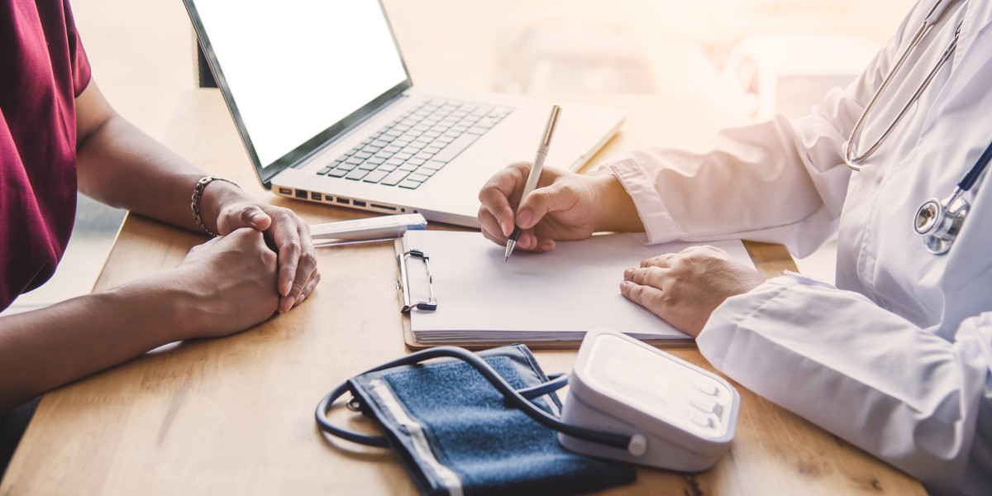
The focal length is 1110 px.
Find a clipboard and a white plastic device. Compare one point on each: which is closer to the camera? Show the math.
Clipboard: pixel (474, 343), depth ≈ 84.9 cm
White plastic device: pixel (648, 403), depth ≈ 72.9 cm
Comparison: 72.9 < 84.9
Closer: white plastic device
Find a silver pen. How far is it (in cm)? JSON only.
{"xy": [535, 173], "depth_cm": 98.9}
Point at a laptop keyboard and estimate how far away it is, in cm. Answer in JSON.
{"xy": [416, 144], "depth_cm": 116.0}
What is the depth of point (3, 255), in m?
0.95
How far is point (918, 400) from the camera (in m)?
0.77
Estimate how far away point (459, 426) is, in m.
0.74
